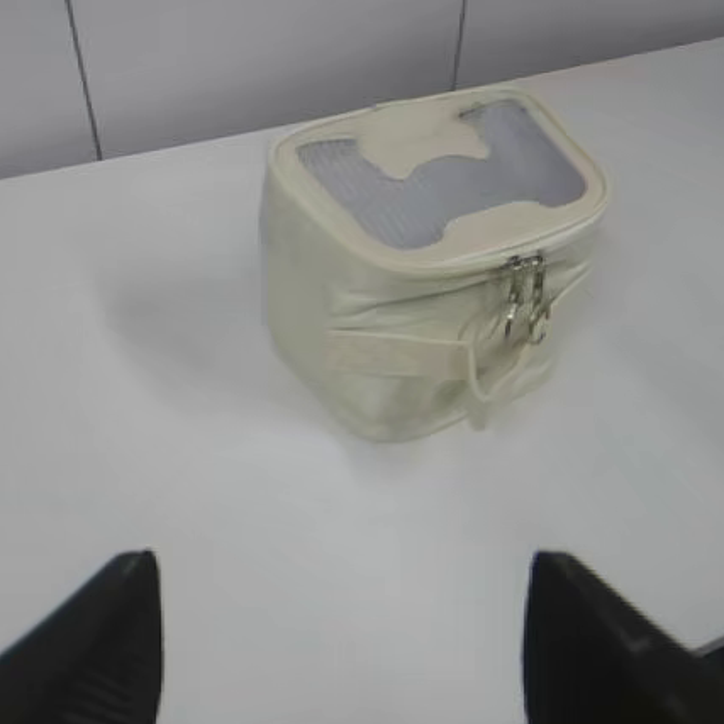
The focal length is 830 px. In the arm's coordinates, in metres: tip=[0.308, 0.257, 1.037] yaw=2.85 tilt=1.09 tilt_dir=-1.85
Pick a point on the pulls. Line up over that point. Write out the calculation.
Pulls: pixel (514, 302)
Going straight down, the gripper lands: below the picture
Offset right in the picture ≈ 0.095 m
Offset up in the picture ≈ 0.270 m
Picture right, in the arm's axes = (cos(yaw), sin(yaw)) = (cos(2.85), sin(2.85)) = (-0.958, 0.287)
Picture up, in the arm's axes = (-sin(yaw), cos(yaw)) = (-0.287, -0.958)
Move = offset right × picture right + offset up × picture up = 0.095 × (-0.958, 0.287) + 0.270 × (-0.287, -0.958) = (-0.168, -0.231) m
Target = tip + move = (0.308, 0.257) + (-0.168, -0.231) = (0.140, 0.026) m
Length of the move = √((-0.168)² + (-0.231)²) = 0.286 m
Lined up to begin with (within 0.02 m)? 0.286 ≥ 0.02, so no
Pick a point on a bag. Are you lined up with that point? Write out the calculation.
Bag: pixel (373, 323)
Going straight down, the gripper lands: below the picture
Offset right in the picture ≈ 0.021 m
Offset up in the picture ≈ 0.252 m
Picture right, in the arm's axes = (cos(yaw), sin(yaw)) = (cos(2.85), sin(2.85)) = (-0.958, 0.287)
Picture up, in the arm's axes = (-sin(yaw), cos(yaw)) = (-0.287, -0.958)
Move = offset right × picture right + offset up × picture up = 0.021 × (-0.958, 0.287) + 0.252 × (-0.287, -0.958) = (-0.092, -0.235) m
Target = tip + move = (0.308, 0.257) + (-0.092, -0.235) = (0.216, 0.022) m
Length of the move = √((-0.092)² + (-0.235)²) = 0.252 m
Lined up (within 0.02 m)? 0.252 ≥ 0.02, so no
